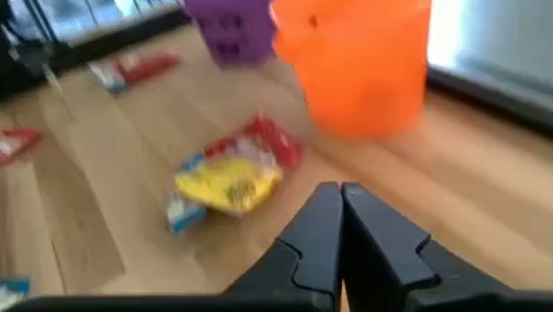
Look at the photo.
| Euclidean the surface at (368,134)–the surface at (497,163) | 10.9 cm |
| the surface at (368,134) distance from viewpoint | 40.0 cm |
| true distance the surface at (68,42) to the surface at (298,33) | 52.8 cm |
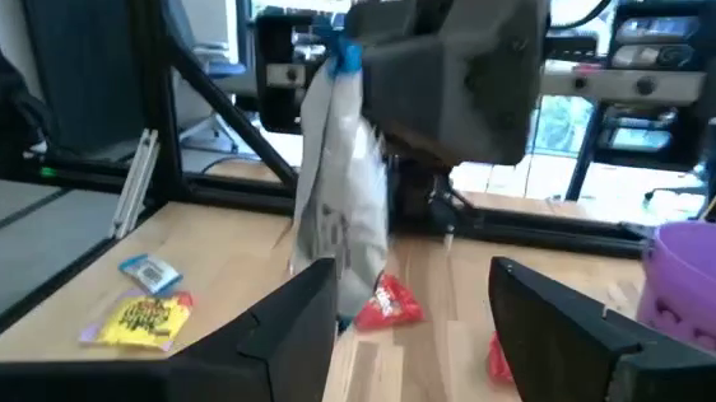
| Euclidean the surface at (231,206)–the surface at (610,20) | 56.4 cm |
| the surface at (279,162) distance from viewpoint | 58.6 cm |
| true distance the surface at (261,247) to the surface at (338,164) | 45.9 cm |
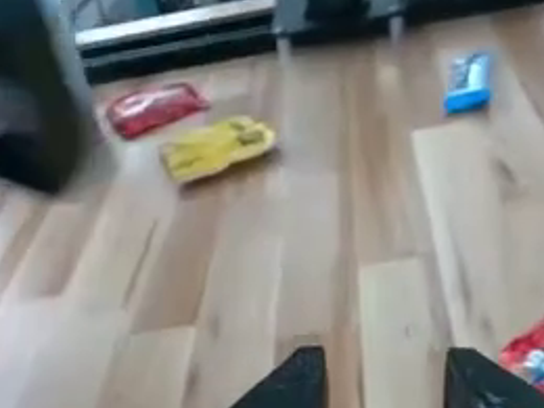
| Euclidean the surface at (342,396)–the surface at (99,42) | 56.2 cm |
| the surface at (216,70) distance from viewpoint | 66.9 cm |
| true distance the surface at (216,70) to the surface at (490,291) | 41.1 cm |
